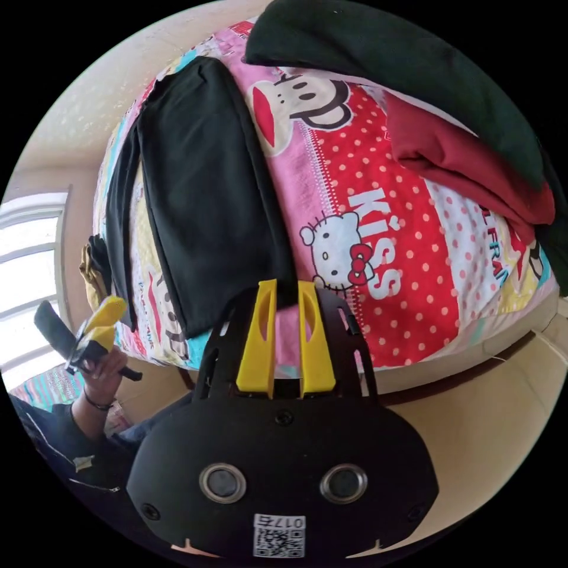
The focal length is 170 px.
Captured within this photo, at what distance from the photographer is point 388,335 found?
12.1cm

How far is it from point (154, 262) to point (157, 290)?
53 millimetres

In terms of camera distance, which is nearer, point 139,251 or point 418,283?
point 418,283

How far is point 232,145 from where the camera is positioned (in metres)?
0.159

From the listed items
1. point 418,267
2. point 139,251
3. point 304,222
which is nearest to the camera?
point 418,267

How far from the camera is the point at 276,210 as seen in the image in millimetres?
153

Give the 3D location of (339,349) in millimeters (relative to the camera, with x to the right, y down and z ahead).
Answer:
(28, 28, 73)

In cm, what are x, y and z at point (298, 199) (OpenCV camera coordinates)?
(1.8, -8.6, 14.5)

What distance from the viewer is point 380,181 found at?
110 mm

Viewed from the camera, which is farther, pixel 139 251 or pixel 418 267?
pixel 139 251

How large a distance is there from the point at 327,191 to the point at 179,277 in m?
0.213

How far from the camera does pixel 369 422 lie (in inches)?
1.60

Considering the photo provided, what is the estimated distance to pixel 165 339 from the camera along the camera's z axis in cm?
25.7

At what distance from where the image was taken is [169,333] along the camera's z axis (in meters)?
0.249

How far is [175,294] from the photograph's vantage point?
0.217m

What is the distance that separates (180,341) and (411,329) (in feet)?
0.977

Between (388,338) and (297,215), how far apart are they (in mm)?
137

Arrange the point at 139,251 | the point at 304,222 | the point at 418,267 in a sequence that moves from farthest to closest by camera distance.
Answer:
1. the point at 139,251
2. the point at 304,222
3. the point at 418,267

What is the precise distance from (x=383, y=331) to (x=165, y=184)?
0.363 m

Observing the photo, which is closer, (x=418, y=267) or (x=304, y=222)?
(x=418, y=267)

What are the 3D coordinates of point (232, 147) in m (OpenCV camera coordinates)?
(-0.060, -0.179, 0.160)

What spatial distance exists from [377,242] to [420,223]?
0.042m

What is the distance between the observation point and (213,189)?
176 mm
